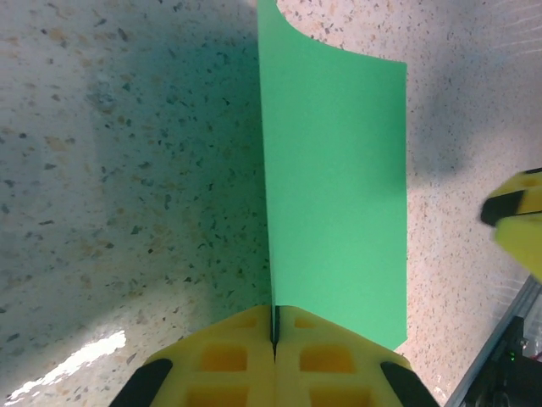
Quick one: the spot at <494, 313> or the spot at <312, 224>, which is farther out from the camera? The spot at <494, 313>.
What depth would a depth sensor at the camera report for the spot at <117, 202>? It's roughly 10.0 cm from the lens.
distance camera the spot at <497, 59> Estimated at 32.7 cm.
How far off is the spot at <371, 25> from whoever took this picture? Somewhere near 17.9 cm.
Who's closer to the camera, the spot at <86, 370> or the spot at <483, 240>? That would be the spot at <86, 370>.
